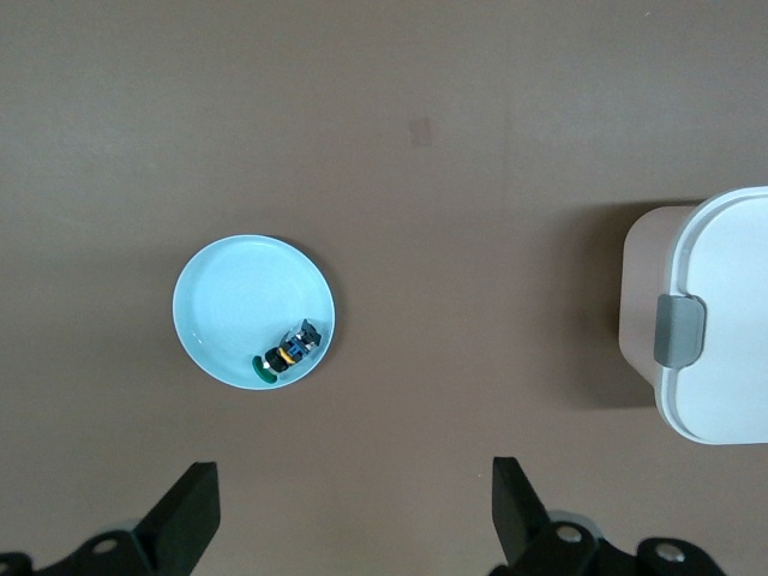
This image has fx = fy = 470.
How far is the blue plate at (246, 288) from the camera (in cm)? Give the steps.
Physical span ≈ 18.4 cm
Opposite edges: (173, 312), (334, 312)
Span in pixels = 334 − 173 = 161 px
Distance = focal length × physical span / span in pixels = 470 × 18.4 / 161 = 53.7 cm
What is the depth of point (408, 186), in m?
0.52
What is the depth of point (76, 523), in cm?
61.4
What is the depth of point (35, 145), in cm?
50.1
